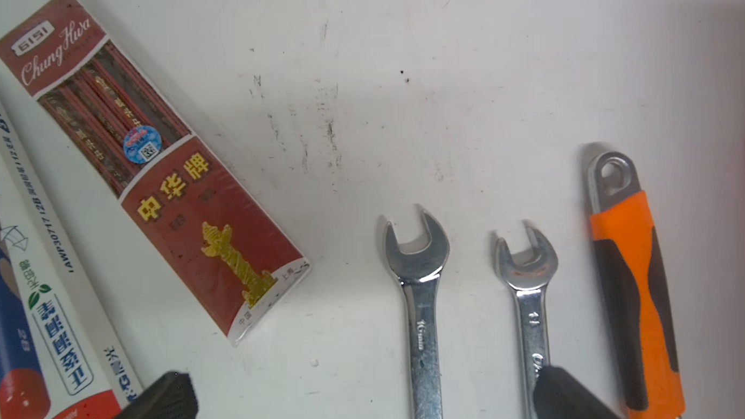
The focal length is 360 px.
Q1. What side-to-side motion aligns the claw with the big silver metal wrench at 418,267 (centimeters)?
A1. right by 2.5

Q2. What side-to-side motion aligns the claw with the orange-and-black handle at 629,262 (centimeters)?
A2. right by 12.4

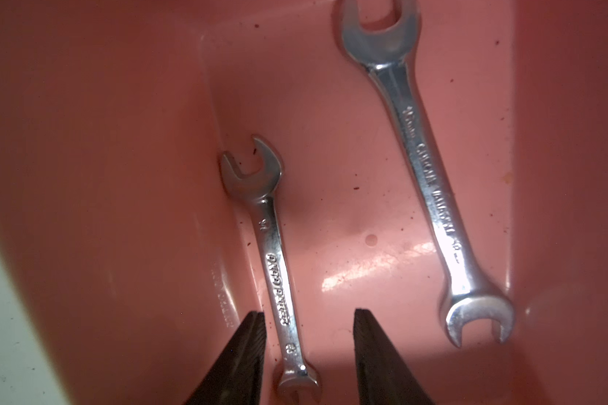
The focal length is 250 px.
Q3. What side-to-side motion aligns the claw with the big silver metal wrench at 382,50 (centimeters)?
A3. right by 2.9

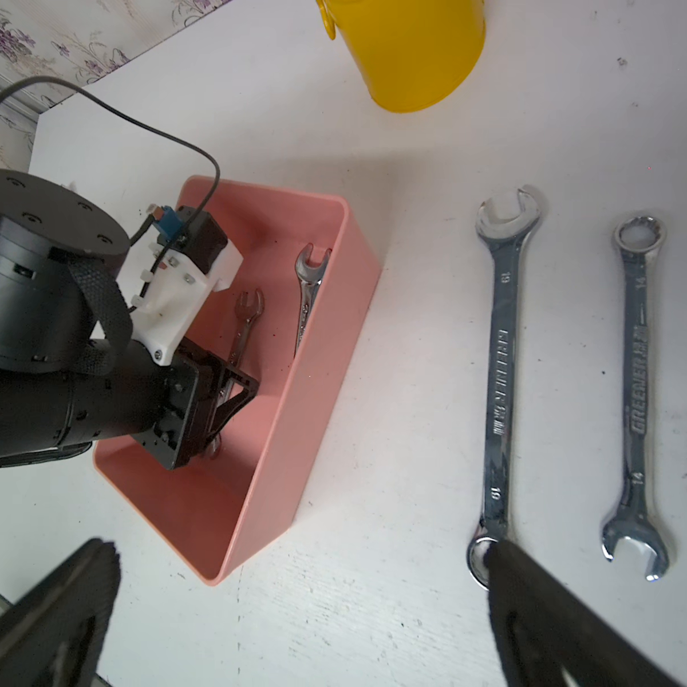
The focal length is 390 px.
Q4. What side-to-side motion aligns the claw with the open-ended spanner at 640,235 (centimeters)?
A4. right by 19.9

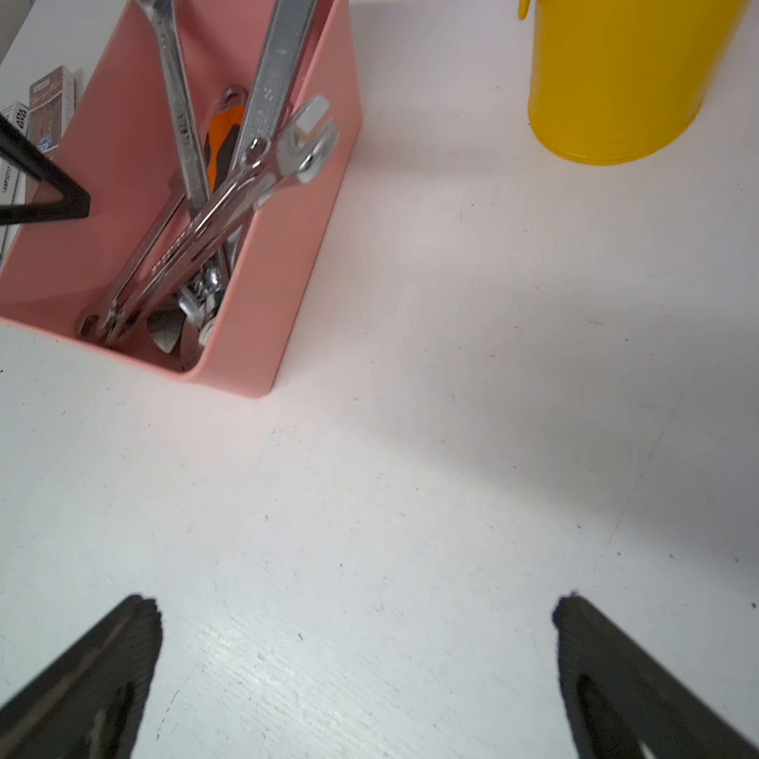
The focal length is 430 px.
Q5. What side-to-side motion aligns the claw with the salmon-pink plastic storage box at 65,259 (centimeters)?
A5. left by 18.6

